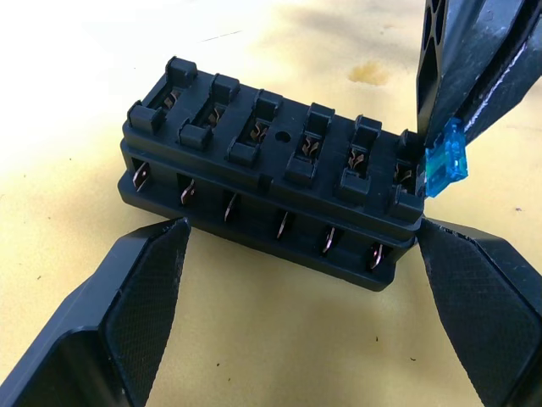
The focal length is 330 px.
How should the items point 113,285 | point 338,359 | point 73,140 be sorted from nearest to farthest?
point 113,285 < point 338,359 < point 73,140

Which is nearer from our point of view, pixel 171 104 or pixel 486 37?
pixel 486 37

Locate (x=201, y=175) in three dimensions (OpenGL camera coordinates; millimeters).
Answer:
(-21, 8, -103)

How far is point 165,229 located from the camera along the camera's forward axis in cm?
8.4

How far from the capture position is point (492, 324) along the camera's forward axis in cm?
6.7

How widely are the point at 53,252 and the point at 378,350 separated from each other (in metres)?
0.109

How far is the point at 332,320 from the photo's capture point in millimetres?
108

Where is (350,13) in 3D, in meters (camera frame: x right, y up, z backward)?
(0.050, 0.121, -0.214)

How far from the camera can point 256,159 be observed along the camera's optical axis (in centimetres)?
10.0

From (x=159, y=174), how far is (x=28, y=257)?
0.049m

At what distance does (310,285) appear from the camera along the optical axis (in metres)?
0.114

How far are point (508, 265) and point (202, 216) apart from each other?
0.280ft

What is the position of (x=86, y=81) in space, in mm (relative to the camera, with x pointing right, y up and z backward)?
(-85, 55, -152)

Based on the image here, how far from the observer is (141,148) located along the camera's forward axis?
0.346 ft

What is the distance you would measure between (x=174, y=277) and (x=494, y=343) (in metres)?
0.073

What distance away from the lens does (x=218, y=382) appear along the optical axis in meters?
0.094

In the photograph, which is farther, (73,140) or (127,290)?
(73,140)

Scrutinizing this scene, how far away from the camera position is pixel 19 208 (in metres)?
0.114

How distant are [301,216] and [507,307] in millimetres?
56

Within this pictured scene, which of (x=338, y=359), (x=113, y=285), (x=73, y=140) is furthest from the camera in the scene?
(x=73, y=140)

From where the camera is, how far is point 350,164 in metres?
0.104

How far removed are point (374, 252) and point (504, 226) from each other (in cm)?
6.9

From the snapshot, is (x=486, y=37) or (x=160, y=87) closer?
(x=486, y=37)
